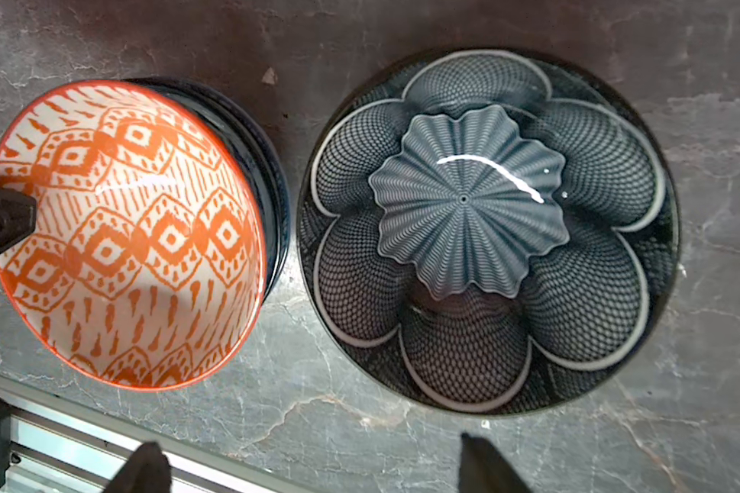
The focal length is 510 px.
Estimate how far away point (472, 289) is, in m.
0.205
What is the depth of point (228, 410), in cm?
33.0
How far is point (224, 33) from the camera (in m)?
0.279
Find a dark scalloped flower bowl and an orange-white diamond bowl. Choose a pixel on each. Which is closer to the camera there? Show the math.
Dark scalloped flower bowl: at (485, 232), depth ≈ 20.4 cm
Orange-white diamond bowl: at (130, 232), depth ≈ 24.7 cm
Depths: 20.4 < 24.7
Closer: dark scalloped flower bowl
